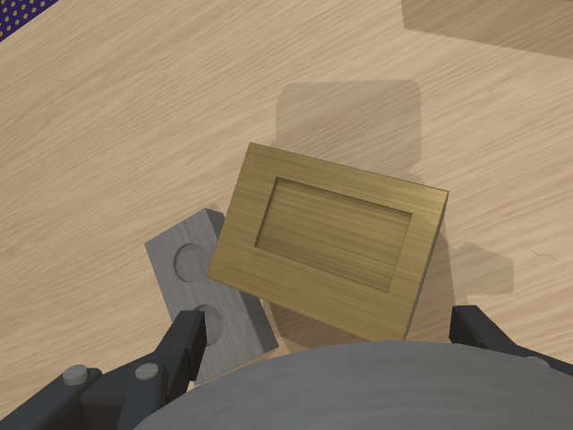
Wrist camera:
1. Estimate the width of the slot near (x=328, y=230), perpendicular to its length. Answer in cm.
2.9 cm
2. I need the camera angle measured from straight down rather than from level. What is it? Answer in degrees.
21 deg
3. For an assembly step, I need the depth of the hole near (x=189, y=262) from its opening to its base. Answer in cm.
0.3 cm
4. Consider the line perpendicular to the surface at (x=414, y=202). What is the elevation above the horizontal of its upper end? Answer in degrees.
90 deg
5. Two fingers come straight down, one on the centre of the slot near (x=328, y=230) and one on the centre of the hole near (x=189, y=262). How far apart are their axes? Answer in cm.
8.7 cm
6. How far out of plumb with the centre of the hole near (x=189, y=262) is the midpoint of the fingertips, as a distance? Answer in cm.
9.6 cm
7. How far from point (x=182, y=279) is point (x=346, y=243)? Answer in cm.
10.8 cm
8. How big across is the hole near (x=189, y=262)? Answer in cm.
2.1 cm
